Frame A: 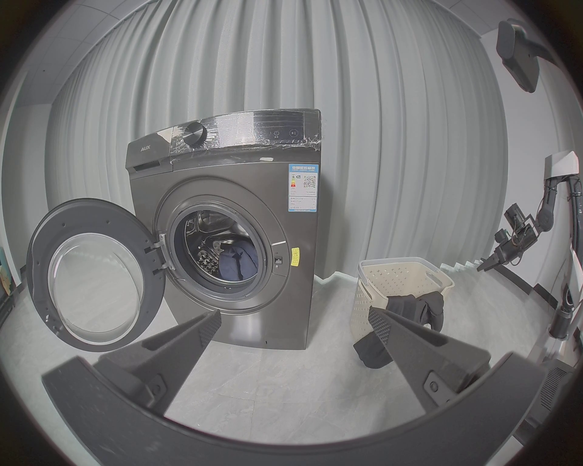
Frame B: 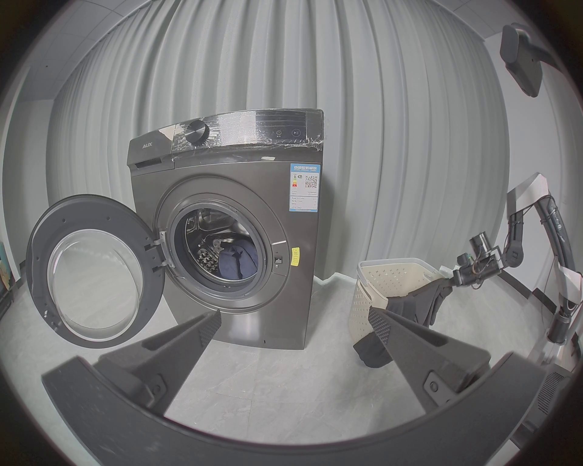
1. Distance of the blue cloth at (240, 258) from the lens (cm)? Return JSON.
{"result_cm": 68.8}
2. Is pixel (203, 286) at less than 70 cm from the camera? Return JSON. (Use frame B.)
{"result": true}
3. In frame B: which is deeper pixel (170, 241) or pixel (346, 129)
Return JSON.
{"result": "pixel (346, 129)"}
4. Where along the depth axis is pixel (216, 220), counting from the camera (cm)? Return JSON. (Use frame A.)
{"result_cm": 71.3}
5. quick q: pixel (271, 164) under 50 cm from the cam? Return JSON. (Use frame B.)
{"result": true}
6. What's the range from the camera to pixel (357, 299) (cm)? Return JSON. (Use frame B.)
{"result_cm": 60.9}
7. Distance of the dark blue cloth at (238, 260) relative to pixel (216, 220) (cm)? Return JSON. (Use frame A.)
{"result_cm": 22.4}
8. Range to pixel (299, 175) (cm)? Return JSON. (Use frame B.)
{"result_cm": 34.4}
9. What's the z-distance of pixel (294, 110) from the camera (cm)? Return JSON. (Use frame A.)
{"result_cm": 29.8}
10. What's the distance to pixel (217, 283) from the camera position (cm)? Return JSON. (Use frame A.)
{"result_cm": 54.0}
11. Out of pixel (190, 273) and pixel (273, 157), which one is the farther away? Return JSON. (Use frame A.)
{"result": "pixel (190, 273)"}
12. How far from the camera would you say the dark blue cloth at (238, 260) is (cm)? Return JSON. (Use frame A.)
{"result_cm": 68.2}
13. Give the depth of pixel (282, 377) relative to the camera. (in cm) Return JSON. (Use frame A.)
{"result_cm": 47.5}
